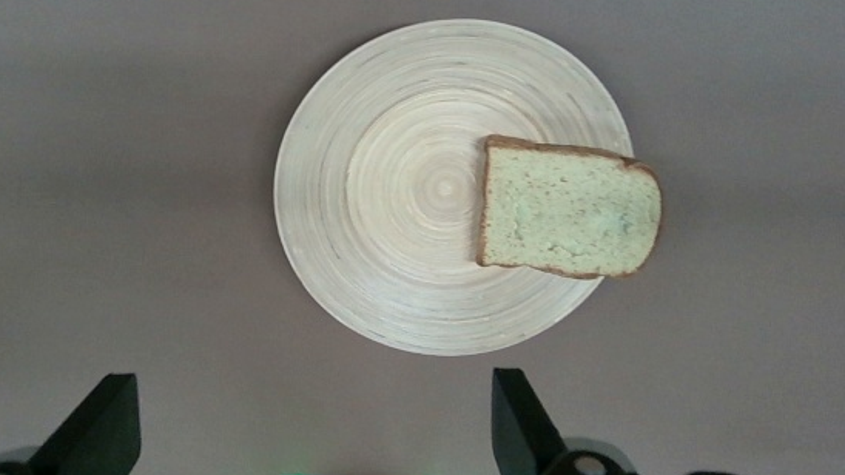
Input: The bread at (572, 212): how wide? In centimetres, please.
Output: 13.9 centimetres
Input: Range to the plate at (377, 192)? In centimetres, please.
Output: 53.3 centimetres
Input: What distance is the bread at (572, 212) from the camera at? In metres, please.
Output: 0.492 metres
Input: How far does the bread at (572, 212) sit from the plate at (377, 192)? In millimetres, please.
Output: 166 millimetres
